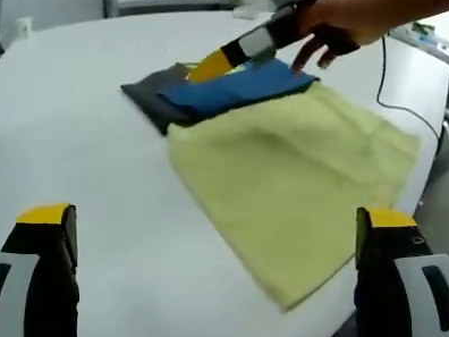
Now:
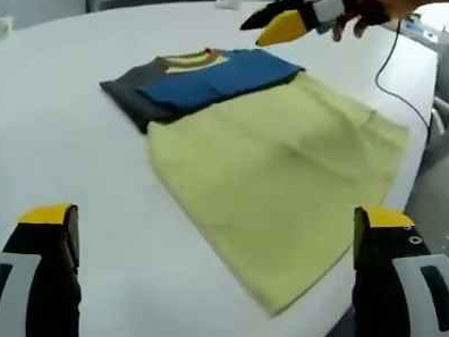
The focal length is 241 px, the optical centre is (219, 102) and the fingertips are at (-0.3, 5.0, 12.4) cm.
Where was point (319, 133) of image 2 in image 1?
[332, 140]
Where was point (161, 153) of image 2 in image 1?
[181, 155]
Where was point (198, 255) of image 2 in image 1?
[212, 253]
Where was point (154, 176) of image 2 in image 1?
[174, 176]
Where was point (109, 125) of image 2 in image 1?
[129, 126]
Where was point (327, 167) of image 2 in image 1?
[339, 173]
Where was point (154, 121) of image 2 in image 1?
[174, 124]
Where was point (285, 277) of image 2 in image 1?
[298, 274]
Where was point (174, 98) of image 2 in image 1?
[193, 102]
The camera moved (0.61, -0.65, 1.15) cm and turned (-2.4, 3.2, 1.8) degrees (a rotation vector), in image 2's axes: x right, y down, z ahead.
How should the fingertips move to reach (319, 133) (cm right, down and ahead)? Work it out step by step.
Same point in image 1: (332, 140)
Lens distortion: too large to triangulate
Depth ≈ 30.8 cm
Right of the camera ≈ 13.5 cm
Down from the camera ≈ 4.2 cm
From the fingertips = (right, down, depth) − fingertips = (13.5, 4.2, 30.8) − (-0.3, 5.0, 12.4) = (13.8, -0.8, 18.4) cm
Between the fingers? no
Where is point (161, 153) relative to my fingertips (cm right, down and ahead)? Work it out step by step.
Same point in image 1: (181, 155)
Lens distortion: small
With the camera's turn undone = (181, 155) rotated by (2.4, -3.2, -1.8) degrees = (169, 146)
Shift in x = 169 − 161 = 8 px, too small to triangulate
Depth ≈ 24.9 cm
Right of the camera ≈ -6.2 cm
Down from the camera ≈ 5.5 cm
From the fingertips = (right, down, depth) − fingertips = (-6.2, 5.5, 24.9) − (-0.3, 5.0, 12.4) = (-5.9, 0.5, 12.5) cm
Between the fingers? no
